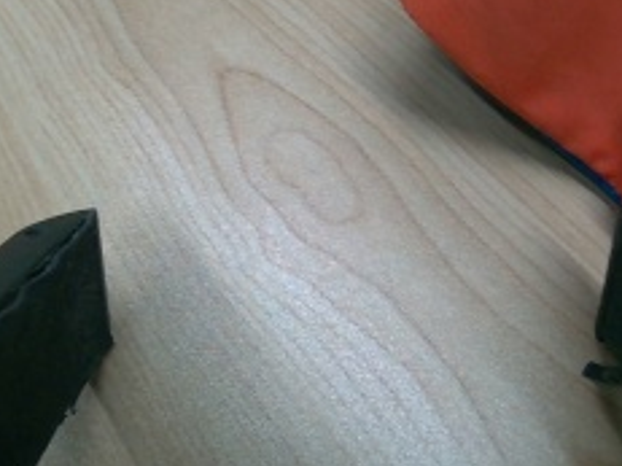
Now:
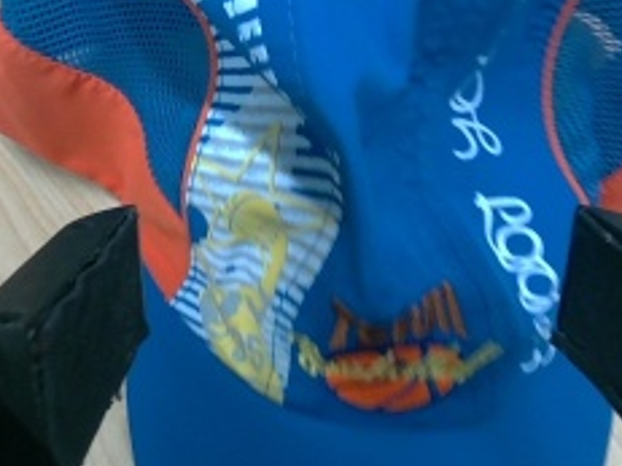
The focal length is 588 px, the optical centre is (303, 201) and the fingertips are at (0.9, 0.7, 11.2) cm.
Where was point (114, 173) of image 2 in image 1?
[614, 124]
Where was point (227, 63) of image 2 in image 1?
out of view
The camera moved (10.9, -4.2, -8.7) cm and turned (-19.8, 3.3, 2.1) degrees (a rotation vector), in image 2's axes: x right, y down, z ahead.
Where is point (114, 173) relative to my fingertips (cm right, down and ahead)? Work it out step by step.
Match in image 1: (614, 124)
Lens distortion: small
With the camera's turn undone = (614, 124) rotated by (19.8, -3.3, -2.1) degrees = (598, -108)
Shift in x = 598 − 114 = 484 px
Pixels from centre = 598 − 303 = 295 px
Depth = (focal length × move right − pixels from centre × move ahead) ÷ shift = (588 × 10.9 − 295 × (-8.7)) ÷ 484 = (6409.2 − (-2566.5)) ÷ 484 = 8975.7 ÷ 484 = 18.5 cm
Right of the camera = (x − centre x) × depth ÷ focal length = (114 − 303) × 18.5 ÷ 588 = -5.9 cm
Down from the camera = (y − centre y) × depth ÷ focal length = (173 − 201) × 18.5 ÷ 588 = -0.9 cm
Offset = (right, down, depth) − fingertips = (-5.9, -0.9, 18.5) − (0.9, 0.7, 11.2) = (-6.8, -1.6, 7.3) cm
Between the fingers? no
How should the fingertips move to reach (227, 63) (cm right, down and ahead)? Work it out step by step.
Match in image 1: out of view, so can't triangulate
Depth by eye ≈ 11.9 cm
Right of the camera = (x − centre x) × depth ÷ focal length = (227 − 303) × 11.9 ÷ 588 = -1.5 cm
Down from the camera = (y − centre y) × depth ÷ focal length = (63 − 201) × 11.9 ÷ 588 = -2.8 cm
Offset = (right, down, depth) − fingertips = (-1.5, -2.8, 11.9) − (0.9, 0.7, 11.2) = (-2.4, -3.5, 0.7) cm
Between the fingers? no
